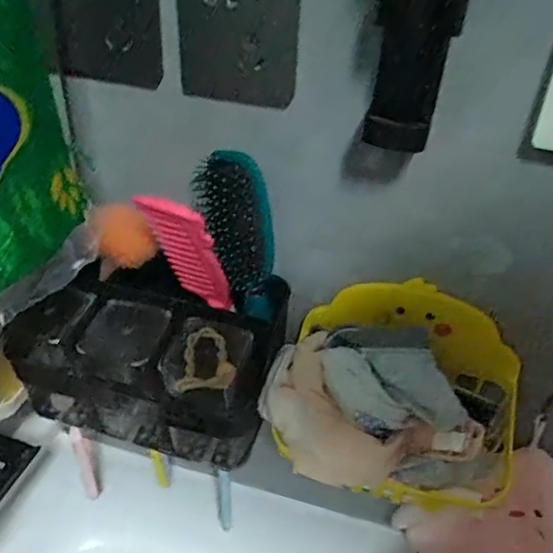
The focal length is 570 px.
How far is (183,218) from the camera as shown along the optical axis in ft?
1.28

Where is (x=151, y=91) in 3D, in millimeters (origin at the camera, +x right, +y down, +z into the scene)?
(-101, -150, 464)

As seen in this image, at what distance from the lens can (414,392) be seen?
0.42 meters

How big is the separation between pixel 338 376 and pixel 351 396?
17 mm

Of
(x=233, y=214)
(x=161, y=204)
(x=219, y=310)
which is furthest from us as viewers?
(x=219, y=310)

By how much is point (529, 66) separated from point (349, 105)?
12.9 cm

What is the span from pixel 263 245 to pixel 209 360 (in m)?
0.10

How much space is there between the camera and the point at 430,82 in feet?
1.24

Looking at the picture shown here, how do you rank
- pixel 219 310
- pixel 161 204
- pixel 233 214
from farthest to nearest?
1. pixel 219 310
2. pixel 233 214
3. pixel 161 204

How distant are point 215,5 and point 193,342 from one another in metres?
0.24

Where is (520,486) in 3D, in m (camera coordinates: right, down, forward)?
(0.233, 0.200, 0.548)

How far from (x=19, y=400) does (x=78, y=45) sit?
0.33 meters

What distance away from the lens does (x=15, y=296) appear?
0.36m

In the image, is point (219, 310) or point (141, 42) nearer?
point (141, 42)

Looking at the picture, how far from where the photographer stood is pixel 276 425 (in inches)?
17.64

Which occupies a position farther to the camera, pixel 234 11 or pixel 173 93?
pixel 173 93

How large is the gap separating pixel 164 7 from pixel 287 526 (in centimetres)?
54.9

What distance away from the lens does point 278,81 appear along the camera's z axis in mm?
414

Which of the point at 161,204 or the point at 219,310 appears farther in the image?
the point at 219,310

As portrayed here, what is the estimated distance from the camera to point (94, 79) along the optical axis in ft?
1.54

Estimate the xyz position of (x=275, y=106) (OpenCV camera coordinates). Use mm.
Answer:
(-1, -131, 442)

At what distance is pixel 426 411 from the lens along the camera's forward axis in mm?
420

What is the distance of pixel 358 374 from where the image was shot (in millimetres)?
428
